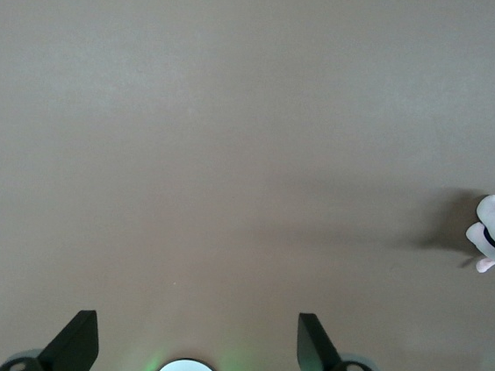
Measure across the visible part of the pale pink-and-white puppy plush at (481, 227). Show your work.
Real size ≈ 13.3 cm
Opposite edges: (481, 200), (481, 272)
Size in pixels = 272 - 200 = 72 px
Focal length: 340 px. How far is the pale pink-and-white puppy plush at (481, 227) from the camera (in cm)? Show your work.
Depth = focal length * real size / size in pixels = 340 * 13.3 / 72 = 62.8 cm
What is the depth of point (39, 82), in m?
0.594
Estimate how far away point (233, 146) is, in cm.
60.5
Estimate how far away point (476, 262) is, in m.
0.637
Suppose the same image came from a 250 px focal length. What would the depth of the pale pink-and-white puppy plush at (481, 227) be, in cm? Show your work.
Depth = focal length * real size / size in pixels = 250 * 13.3 / 72 = 46.2 cm
